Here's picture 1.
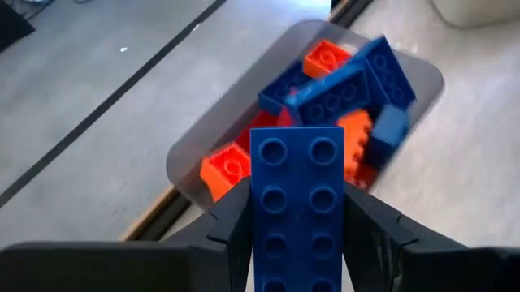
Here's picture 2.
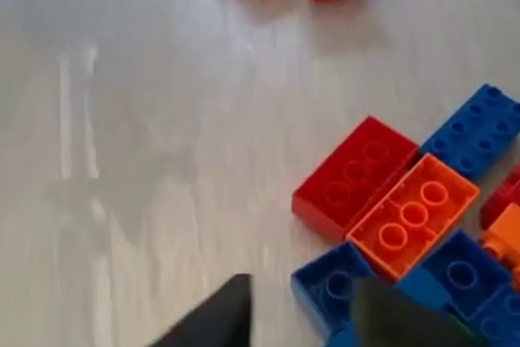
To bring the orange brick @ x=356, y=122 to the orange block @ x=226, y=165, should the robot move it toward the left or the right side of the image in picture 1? left
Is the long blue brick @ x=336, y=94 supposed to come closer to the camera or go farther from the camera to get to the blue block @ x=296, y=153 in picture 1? closer
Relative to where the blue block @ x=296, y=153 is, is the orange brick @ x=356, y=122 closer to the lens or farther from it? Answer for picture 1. farther
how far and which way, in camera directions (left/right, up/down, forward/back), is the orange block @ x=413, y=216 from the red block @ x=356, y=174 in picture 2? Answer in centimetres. right 2.4, down 2.1 and back 1.2
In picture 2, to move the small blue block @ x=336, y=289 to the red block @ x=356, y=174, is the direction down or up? up
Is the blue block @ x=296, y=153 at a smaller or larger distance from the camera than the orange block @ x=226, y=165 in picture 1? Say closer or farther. closer
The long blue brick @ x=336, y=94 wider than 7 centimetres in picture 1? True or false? false
